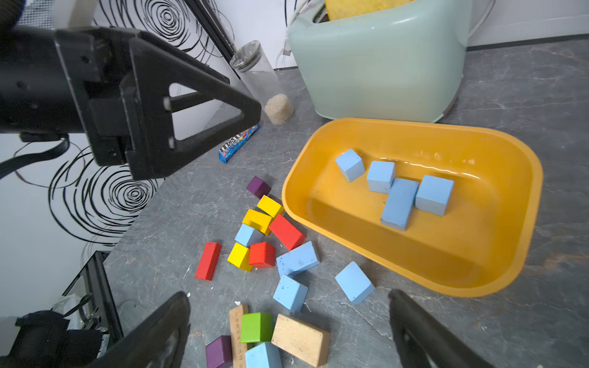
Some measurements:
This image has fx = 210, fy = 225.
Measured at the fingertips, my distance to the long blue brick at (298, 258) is 20 centimetres.
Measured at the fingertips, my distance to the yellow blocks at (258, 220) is 27 centimetres.
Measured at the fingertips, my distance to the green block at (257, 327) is 20 centimetres.
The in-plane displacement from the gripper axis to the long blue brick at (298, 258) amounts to 1 centimetre right and 13 centimetres down.
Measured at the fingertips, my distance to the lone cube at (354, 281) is 16 centimetres.
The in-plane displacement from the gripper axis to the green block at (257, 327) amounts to 4 centimetres left and 18 centimetres down.
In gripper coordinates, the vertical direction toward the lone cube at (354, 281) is down.
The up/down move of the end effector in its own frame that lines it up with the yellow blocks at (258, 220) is 13 centimetres down.
